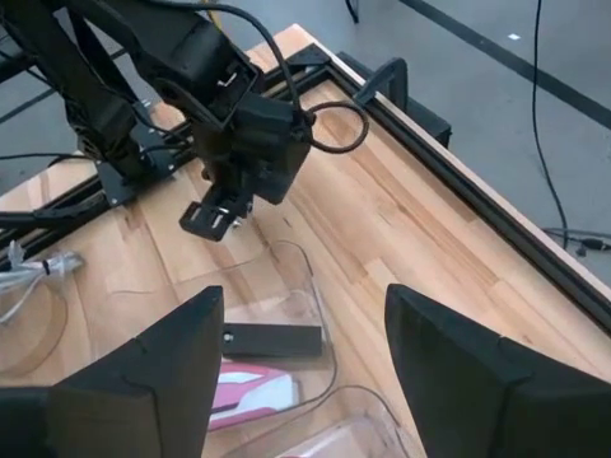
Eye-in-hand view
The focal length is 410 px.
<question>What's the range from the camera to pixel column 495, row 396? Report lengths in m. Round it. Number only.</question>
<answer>0.07</answer>
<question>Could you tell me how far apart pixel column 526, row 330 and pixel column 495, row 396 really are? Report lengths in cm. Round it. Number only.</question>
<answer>45</answer>
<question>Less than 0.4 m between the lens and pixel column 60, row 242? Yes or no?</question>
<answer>no</answer>
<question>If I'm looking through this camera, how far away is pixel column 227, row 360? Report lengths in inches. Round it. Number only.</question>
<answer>18</answer>
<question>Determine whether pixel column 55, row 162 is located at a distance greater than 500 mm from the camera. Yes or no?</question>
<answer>yes</answer>
